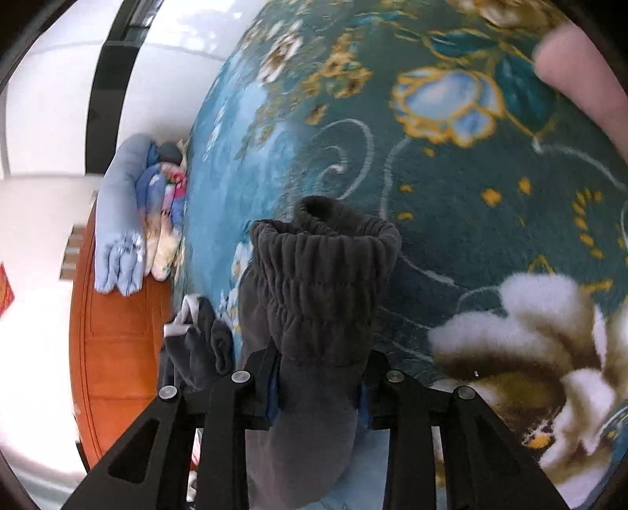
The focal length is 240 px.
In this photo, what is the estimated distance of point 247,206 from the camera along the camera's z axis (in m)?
0.349

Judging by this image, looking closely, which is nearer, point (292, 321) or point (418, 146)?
point (292, 321)

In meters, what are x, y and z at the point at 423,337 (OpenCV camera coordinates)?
(0.062, 0.039, 0.123)

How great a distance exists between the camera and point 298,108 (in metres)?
0.247

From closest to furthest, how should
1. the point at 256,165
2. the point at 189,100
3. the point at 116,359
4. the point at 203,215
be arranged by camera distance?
1. the point at 256,165
2. the point at 203,215
3. the point at 116,359
4. the point at 189,100

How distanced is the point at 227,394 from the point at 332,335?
4.2cm

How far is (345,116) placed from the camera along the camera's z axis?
18.1 centimetres

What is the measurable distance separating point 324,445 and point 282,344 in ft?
0.168

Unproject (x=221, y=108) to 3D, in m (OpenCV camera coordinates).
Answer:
(-0.293, -0.512, 0.603)

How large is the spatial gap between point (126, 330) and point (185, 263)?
51.6 cm

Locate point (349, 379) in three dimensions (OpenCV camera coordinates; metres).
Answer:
(0.014, 0.041, 0.084)

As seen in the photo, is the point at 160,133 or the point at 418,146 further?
the point at 160,133

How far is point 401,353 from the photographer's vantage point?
0.133 meters

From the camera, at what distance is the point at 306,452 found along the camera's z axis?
85 mm

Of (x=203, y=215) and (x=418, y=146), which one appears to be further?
(x=203, y=215)

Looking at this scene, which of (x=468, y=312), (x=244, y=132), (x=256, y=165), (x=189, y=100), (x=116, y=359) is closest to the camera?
(x=468, y=312)

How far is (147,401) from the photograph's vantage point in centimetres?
75.9

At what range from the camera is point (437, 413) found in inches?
2.38

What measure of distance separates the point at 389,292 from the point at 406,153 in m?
0.090

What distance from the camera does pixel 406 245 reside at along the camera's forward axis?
136mm

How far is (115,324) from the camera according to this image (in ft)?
2.734

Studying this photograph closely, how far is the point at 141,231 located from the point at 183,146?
632mm

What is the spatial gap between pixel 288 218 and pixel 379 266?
0.602 feet
